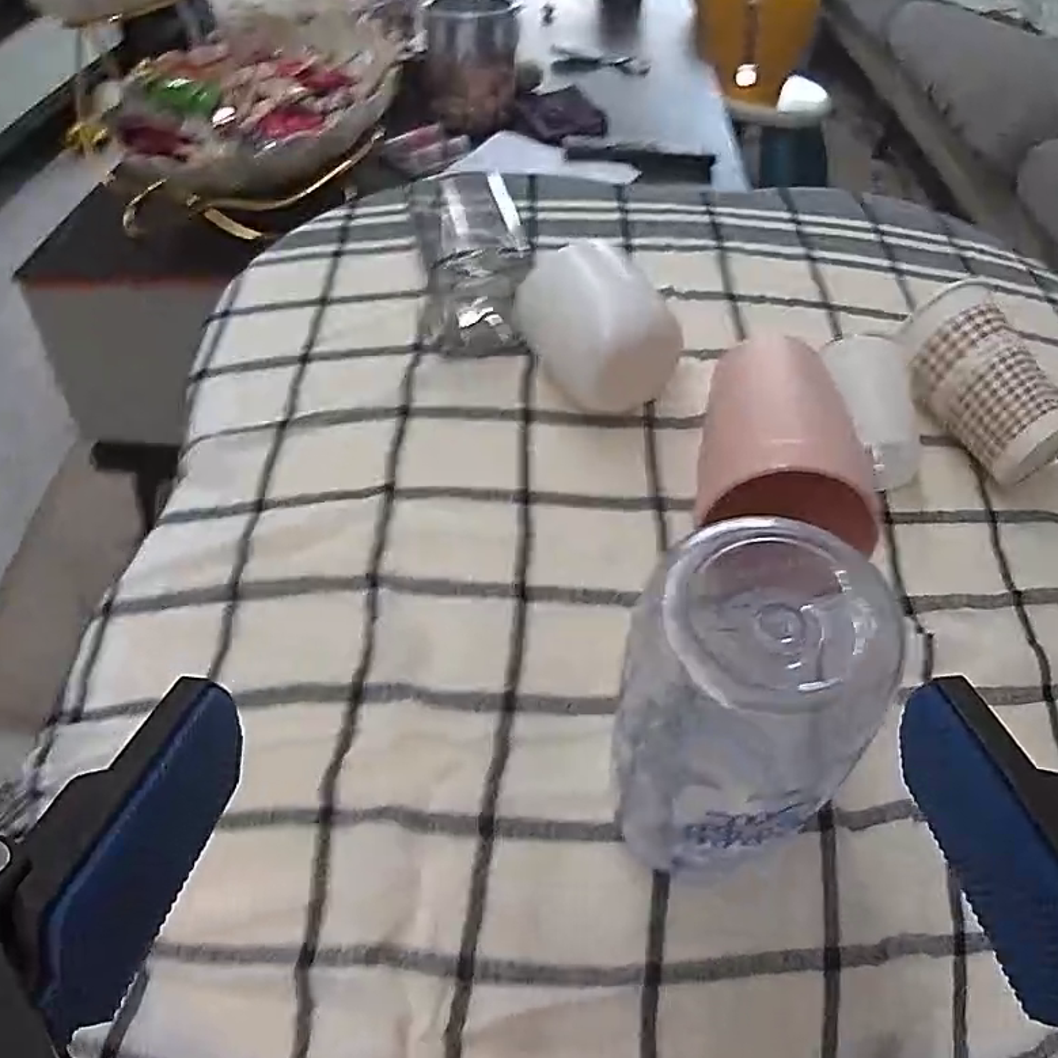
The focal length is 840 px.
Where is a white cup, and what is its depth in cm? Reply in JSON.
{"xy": [591, 311], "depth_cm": 37.2}
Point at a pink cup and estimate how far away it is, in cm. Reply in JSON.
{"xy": [780, 440], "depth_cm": 30.5}
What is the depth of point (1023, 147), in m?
1.100
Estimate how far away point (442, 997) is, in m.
0.218
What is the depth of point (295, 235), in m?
0.517
